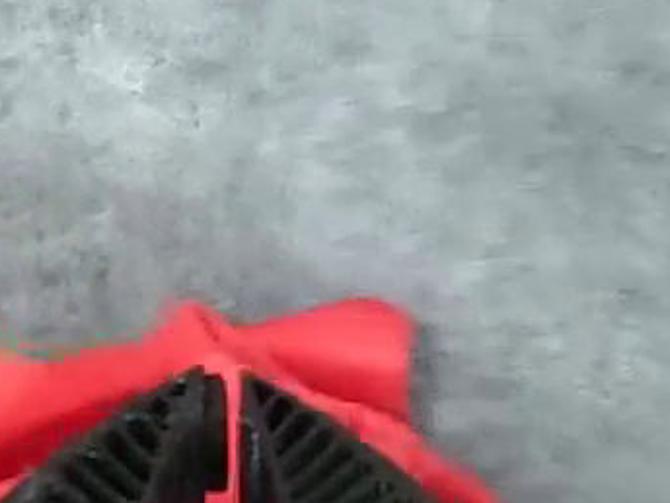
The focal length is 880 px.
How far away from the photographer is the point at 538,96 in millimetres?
216

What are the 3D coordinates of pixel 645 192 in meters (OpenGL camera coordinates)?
(0.075, 0.014, -0.218)

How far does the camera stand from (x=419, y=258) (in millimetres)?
215

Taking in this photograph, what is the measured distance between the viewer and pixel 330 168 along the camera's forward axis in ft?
0.698

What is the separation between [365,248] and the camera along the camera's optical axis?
0.214 meters

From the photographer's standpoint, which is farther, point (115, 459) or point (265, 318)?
point (265, 318)

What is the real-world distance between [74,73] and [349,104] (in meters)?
0.066

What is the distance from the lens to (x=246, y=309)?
21.1 cm

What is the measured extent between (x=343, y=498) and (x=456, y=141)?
0.128m

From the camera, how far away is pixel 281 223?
0.696 feet

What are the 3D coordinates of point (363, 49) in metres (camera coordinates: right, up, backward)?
(0.007, 0.048, -0.212)

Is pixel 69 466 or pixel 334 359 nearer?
pixel 69 466

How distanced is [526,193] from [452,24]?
0.144ft

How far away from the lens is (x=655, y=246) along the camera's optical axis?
0.219 metres

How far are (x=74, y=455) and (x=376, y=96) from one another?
130 mm

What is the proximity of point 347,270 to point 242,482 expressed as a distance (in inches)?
3.91

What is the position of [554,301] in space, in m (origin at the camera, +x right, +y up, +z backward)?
(0.053, -0.012, -0.218)

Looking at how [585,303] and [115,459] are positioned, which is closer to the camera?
[115,459]

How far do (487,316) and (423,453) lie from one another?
3.6cm

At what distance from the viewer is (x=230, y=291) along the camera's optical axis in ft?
0.692

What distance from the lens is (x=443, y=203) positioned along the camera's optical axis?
0.215 metres
